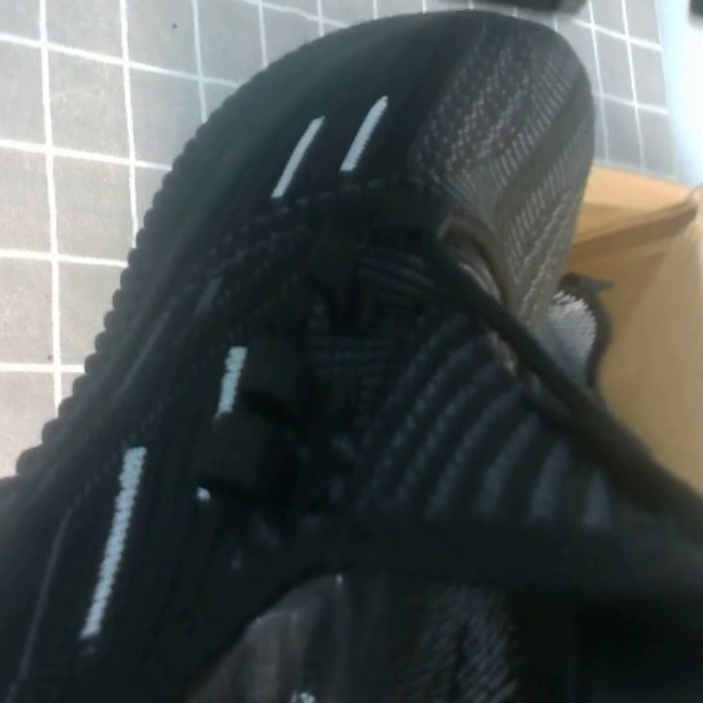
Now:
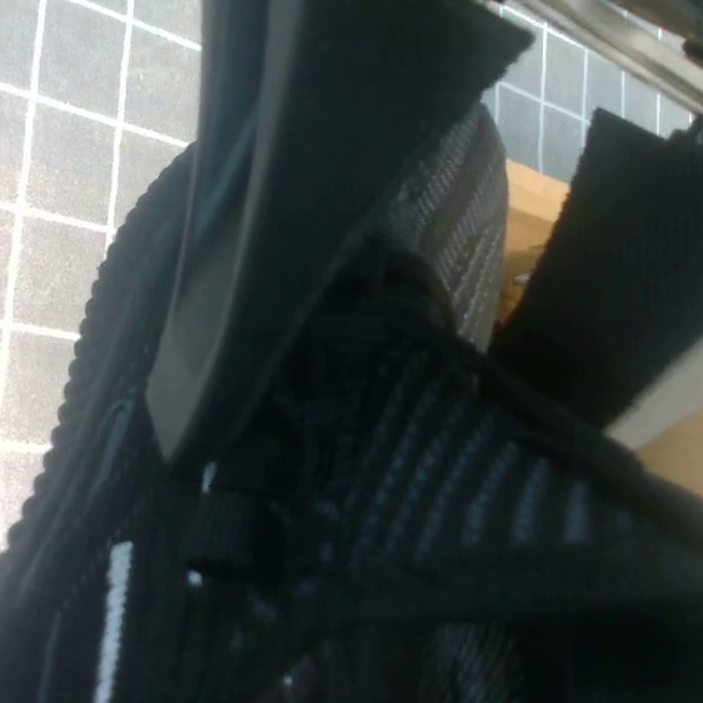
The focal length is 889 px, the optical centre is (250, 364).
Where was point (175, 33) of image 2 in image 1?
[93, 51]
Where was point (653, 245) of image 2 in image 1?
moved
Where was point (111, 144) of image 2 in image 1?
[44, 171]
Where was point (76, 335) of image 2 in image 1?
[37, 366]
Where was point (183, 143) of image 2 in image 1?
[116, 159]
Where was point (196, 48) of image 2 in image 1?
[116, 62]
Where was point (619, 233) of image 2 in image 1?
moved
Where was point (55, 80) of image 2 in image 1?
out of view
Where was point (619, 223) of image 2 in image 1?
moved
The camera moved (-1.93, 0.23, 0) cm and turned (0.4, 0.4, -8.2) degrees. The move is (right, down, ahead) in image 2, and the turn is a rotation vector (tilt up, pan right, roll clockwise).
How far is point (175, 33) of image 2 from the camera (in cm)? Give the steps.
In image 1: (93, 51)
Lens distortion: small
Without the rotation = (93, 51) rotated by (-0.4, -0.4, 8.2) degrees = (133, 38)
Parallax in x = 133 - 175 = -42 px
Pixels from centre = 133 - 250 = -117 px
Depth = (focal length · move right - pixels from centre · move ahead) / parallax = (889 · (-1.93) - (-117) · 0) / (-42) = (-1715.77 - 0) / (-42) = -1715.77 / (-42) = 40.9 cm
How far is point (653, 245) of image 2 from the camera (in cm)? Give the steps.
In image 1: it moved, so can't triangulate
Estimated depth ≈ 13.4 cm
